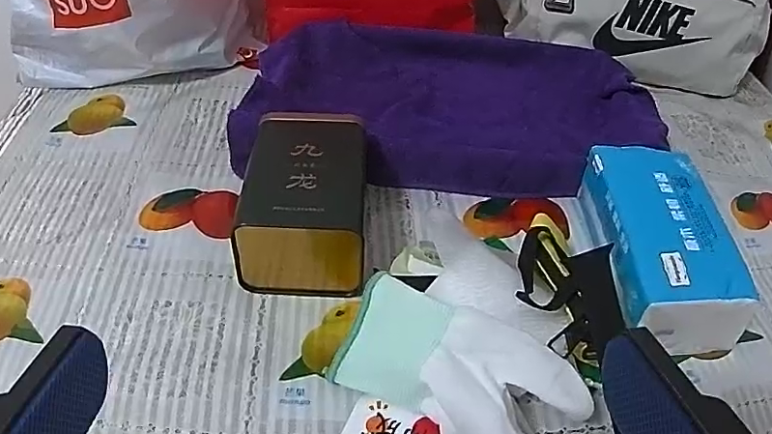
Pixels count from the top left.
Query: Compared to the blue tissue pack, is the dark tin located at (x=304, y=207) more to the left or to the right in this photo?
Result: left
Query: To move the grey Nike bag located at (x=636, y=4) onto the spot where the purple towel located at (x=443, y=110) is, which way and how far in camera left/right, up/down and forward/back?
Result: left 8.7 inches / down 4.8 inches / back 1.1 inches
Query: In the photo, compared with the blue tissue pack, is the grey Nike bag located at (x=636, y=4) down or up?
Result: up
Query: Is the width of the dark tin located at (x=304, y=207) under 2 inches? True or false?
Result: false
